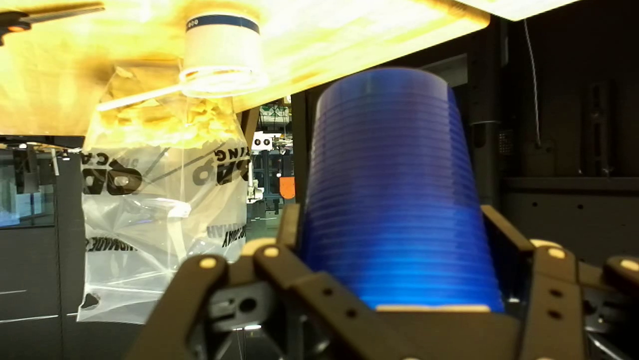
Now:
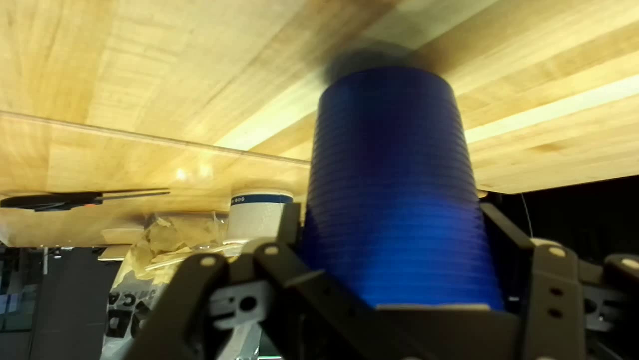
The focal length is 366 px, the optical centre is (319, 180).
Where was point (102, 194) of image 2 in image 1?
[27, 14]
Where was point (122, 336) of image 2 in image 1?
[98, 192]
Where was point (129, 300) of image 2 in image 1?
[101, 159]
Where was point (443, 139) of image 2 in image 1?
moved
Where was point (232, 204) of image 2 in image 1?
[187, 30]
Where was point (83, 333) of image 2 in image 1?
hidden
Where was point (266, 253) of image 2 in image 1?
on the gripper
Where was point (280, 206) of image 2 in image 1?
[241, 29]
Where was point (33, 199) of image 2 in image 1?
out of view
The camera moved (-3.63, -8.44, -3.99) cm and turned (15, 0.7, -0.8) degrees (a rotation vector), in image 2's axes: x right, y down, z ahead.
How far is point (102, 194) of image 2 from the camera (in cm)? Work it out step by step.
Same point in image 1: (27, 14)
Lens distortion: small
Corrected for the turn = (27, 14) rotated by (-15, -0.7, 0.8) degrees = (45, 115)
Parallax in y = 115 - 194 = -79 px
Pixels from centre = 115 - 180 = -65 px
Depth = (focal length * move down - pixels from centre * move ahead) / parallax = (366 * (-8.44) - (-65) * (-3.99)) / (-79) = (-3089.04 - 259.35) / (-79) = -3348.39 / (-79) = 42.4 cm
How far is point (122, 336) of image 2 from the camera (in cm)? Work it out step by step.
Same point in image 1: (98, 192)
Lens distortion: small
Corrected for the turn = (98, 192) rotated by (-15, -0.7, 0.8) degrees = (81, 288)
Parallax in y = 288 - 336 = -48 px
Pixels from centre = 288 - 180 = 108 px
Depth = (focal length * move down - pixels from centre * move ahead) / parallax = (366 * (-8.44) - 108 * (-3.99)) / (-48) = (-3089.04 - (-430.92)) / (-48) = -2658.12 / (-48) = 55.4 cm
